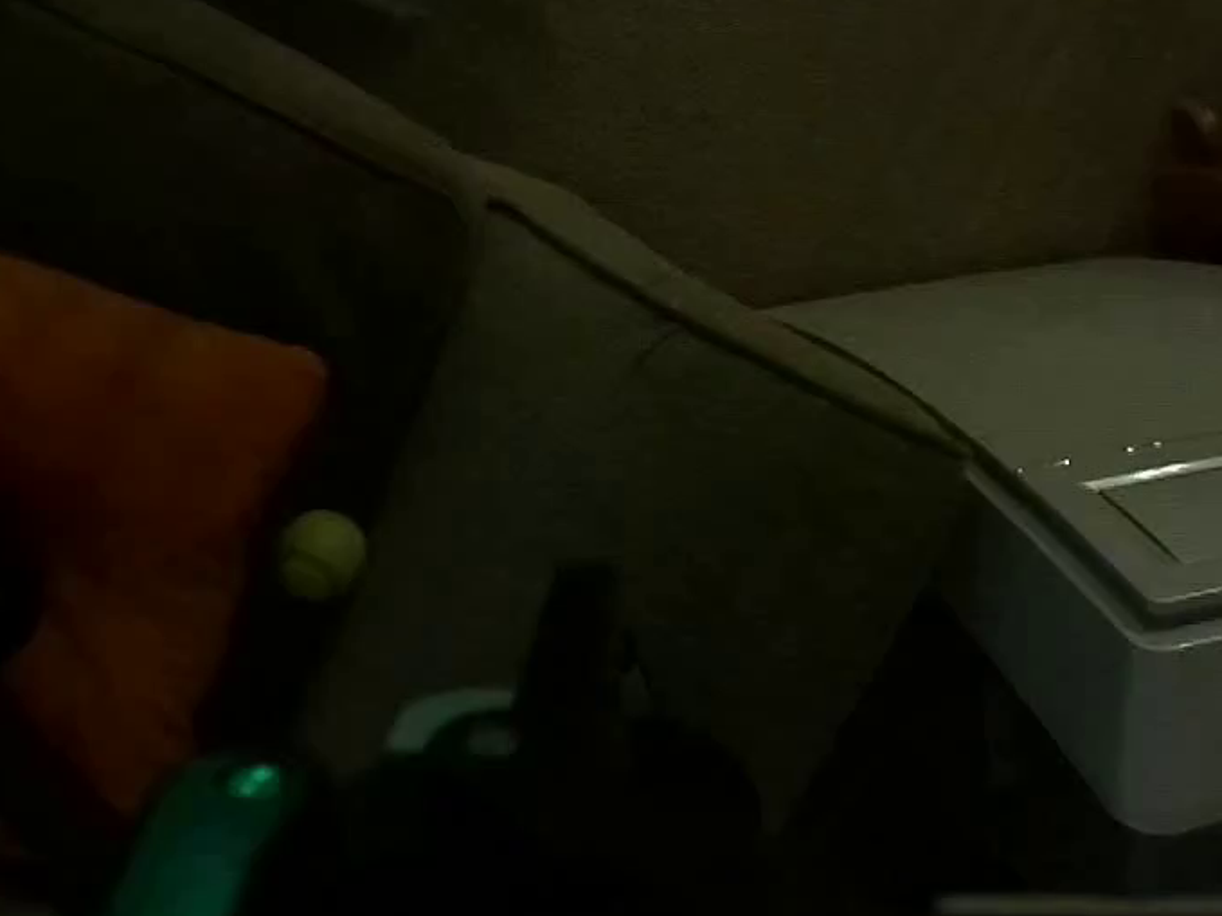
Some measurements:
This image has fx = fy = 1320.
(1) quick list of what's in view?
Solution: orange cushion-like item, yellowish ball, white boxy object, grey fabric surface, shiny green object, dark gripper-like shape
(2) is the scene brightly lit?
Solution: No, it's very dark.
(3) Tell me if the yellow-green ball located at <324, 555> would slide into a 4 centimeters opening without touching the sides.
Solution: No.
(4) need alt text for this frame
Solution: A dim, tilted view of a grey fabric surface with a ball and an orange cushion-like item on the left and a white boxy object on the right.
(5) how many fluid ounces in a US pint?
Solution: There are 16 US fluid ounces in a US pint.
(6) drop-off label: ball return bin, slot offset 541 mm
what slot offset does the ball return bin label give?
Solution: The label gives a slot offset of 541 mm.
